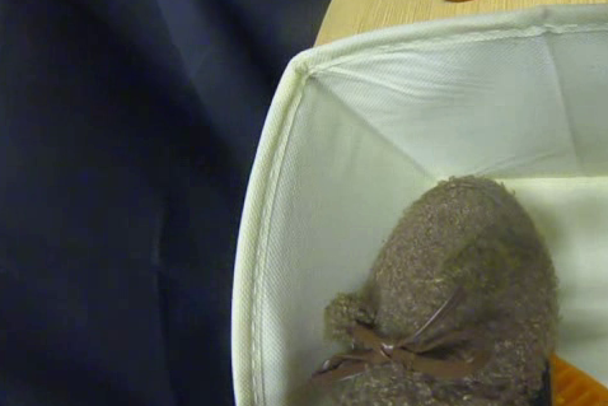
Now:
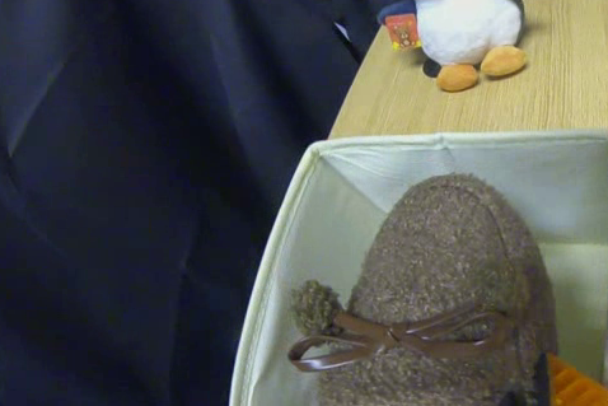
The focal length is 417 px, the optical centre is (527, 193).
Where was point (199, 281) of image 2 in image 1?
[182, 273]
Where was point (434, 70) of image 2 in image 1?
out of view
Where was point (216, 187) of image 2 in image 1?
[184, 161]
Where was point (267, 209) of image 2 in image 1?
[244, 175]
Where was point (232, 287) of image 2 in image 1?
[219, 271]
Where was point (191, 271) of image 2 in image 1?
[171, 263]
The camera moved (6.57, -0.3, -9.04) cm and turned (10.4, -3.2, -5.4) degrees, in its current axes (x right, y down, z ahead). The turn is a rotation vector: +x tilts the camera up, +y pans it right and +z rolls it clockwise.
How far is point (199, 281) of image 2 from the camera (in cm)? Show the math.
Match in image 1: (182, 273)
Lens distortion: too large to triangulate
Depth by eye ≈ 57.2 cm
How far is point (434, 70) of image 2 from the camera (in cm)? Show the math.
Match in image 1: out of view, so can't triangulate
Depth by eye ≈ 49.0 cm
